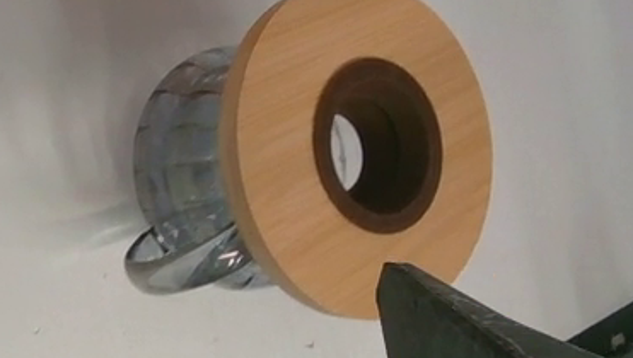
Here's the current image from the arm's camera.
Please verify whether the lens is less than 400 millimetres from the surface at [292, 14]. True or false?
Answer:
True
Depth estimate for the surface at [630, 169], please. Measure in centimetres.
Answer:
Its depth is about 58.1 centimetres.
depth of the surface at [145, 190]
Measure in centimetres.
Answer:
About 29.8 centimetres.
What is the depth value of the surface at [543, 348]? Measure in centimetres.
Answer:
About 10.4 centimetres from the camera.
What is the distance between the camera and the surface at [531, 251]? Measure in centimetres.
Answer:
Its depth is about 49.8 centimetres.
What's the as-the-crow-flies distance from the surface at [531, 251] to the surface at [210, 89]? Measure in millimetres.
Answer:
Approximately 285 millimetres.
